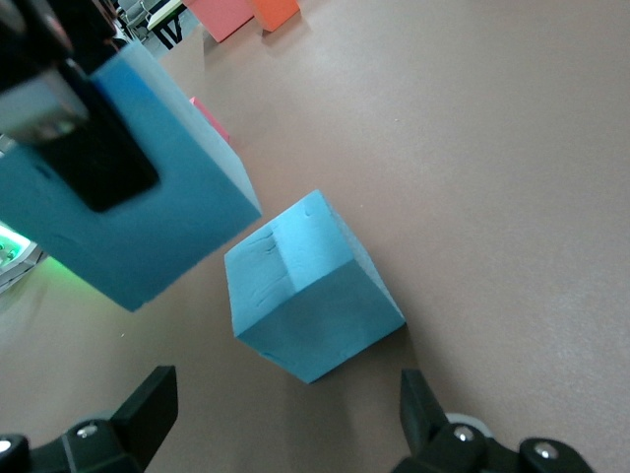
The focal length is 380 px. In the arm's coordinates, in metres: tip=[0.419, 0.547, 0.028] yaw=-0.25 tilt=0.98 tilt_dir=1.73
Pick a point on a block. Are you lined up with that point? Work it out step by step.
Block: at (311, 303)
Where the gripper would land if lowered vertically: (334, 403)
Offset right in the image ~ 0.019 m (measured in the arm's xy plane; from this camera angle, the point appears left of the landing spot)
Offset up in the image ~ 0.023 m
Image right, in the arm's axes = (cos(yaw), sin(yaw)) = (cos(-0.25), sin(-0.25)) = (0.969, -0.247)
Image up, in the arm's axes = (-sin(yaw), cos(yaw)) = (0.247, 0.969)
Move = offset right * image right + offset up * image up = 0.019 * (0.969, -0.247) + 0.023 * (0.247, 0.969) = (0.024, 0.018) m
Target = tip + move = (0.419, 0.547) + (0.024, 0.018) = (0.443, 0.565) m
Distance to move = sqrt(0.024**2 + 0.018**2) = 0.030 m
Lined up (within 0.02 m)? 0.030 >= 0.02, so no
